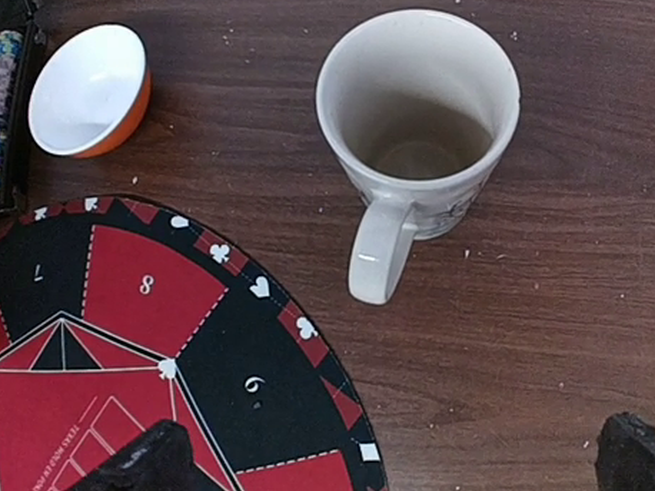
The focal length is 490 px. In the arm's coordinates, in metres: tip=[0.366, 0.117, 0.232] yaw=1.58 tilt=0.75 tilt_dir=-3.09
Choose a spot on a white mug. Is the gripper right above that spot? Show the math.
White mug: at (418, 125)
Spot straight below the gripper: (408, 388)
Offset right in the image ≈ 0.012 m
Offset up in the image ≈ 0.169 m
Image right, in the arm's axes = (cos(yaw), sin(yaw)) = (cos(1.58), sin(1.58)) = (-0.009, 1.000)
Image up, in the arm's axes = (-sin(yaw), cos(yaw)) = (-1.000, -0.009)
Move = offset right × image right + offset up × image up = 0.012 × (-0.009, 1.000) + 0.169 × (-1.000, -0.009) = (-0.169, 0.010) m
Target = tip + move = (0.366, 0.117) + (-0.169, 0.010) = (0.197, 0.127) m
Length of the move = √((-0.169)² + 0.010²) = 0.169 m
Lined up (within 0.02 m)? 0.169 ≥ 0.02, so no
